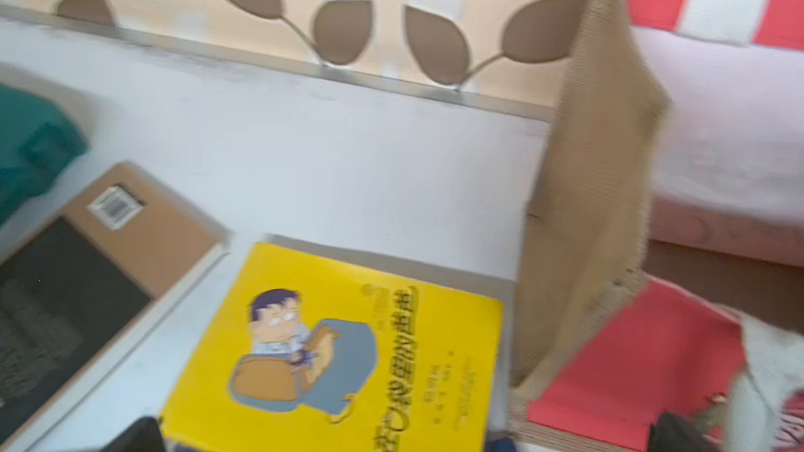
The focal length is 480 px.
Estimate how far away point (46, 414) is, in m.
0.348
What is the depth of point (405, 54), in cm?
53.7
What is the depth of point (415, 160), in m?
0.489
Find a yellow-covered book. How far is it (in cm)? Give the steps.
Location: (339, 373)
Endpoints: (210, 325), (485, 425)
Size in pixels = sqrt((485 - 210)^2 + (425 - 325)^2) = 293 px
Real size ≈ 21.3 cm
Distance from the camera = focal length * real size / size in pixels = 480 * 21.3 / 293 = 34.9 cm
